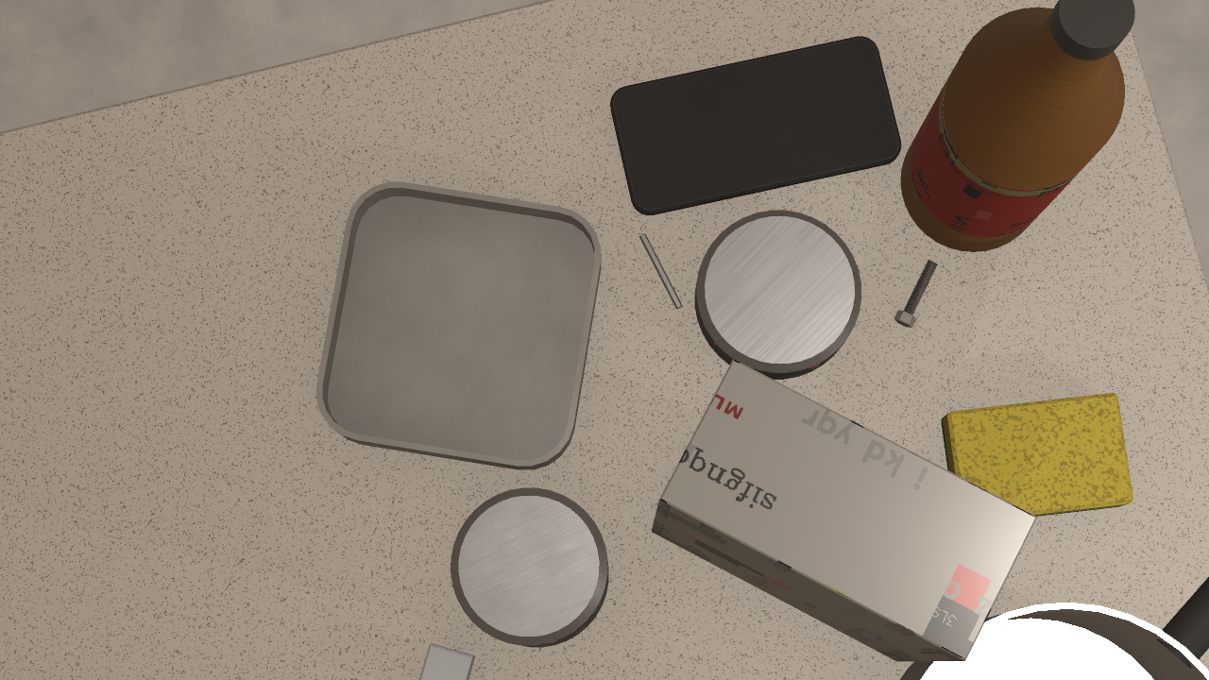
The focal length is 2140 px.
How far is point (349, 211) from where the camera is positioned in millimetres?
1138

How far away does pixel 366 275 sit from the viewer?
1130mm

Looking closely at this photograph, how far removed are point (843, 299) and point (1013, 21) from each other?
0.671 feet

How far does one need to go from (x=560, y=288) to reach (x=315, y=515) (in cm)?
17.4

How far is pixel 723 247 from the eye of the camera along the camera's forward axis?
109.8 cm

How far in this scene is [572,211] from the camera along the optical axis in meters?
1.11

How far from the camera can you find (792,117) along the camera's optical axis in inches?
44.71

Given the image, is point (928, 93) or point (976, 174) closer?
point (976, 174)

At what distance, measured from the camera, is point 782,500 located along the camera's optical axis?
891 mm

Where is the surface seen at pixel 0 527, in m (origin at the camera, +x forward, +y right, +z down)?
(1.114, -0.315, 0.098)

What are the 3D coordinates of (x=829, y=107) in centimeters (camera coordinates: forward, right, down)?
(113.6, 12.0, -12.4)

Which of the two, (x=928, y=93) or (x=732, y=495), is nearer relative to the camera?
(x=732, y=495)

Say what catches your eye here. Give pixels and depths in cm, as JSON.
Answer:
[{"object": "sponge", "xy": [1044, 453], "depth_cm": 109.1}, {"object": "phone", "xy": [755, 126], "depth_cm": 113.5}]

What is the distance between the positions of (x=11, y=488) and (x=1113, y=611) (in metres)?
0.56

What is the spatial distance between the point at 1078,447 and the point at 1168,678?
0.405ft

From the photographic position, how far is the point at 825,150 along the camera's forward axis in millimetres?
1133

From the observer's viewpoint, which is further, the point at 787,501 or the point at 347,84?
the point at 347,84

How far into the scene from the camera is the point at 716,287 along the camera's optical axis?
1095mm
